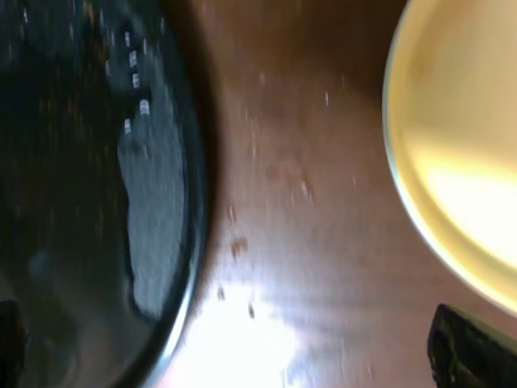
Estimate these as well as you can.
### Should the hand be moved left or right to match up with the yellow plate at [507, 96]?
right

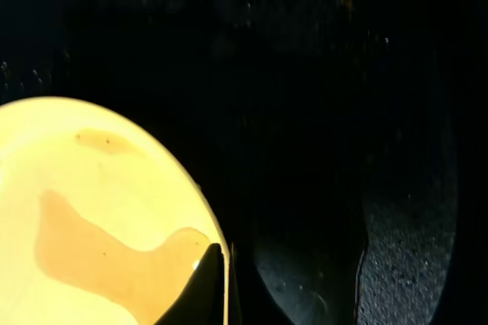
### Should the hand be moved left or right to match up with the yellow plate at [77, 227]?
left

